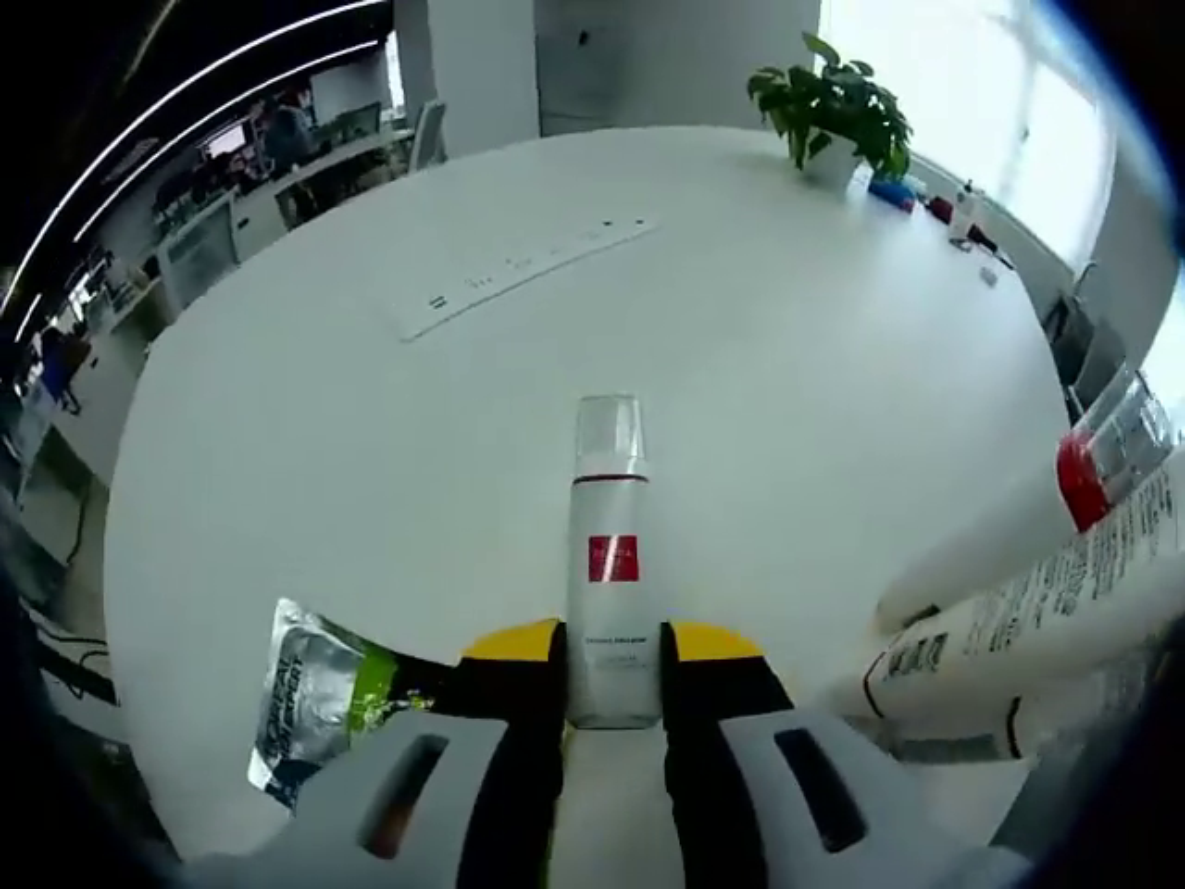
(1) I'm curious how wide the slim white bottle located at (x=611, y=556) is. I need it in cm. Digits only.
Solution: 2.2
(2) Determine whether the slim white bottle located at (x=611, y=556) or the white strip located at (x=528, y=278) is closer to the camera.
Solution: slim white bottle
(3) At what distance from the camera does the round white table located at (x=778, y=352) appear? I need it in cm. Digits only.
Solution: 25.1
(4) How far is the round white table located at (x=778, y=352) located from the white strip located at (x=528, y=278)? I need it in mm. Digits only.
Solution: 205
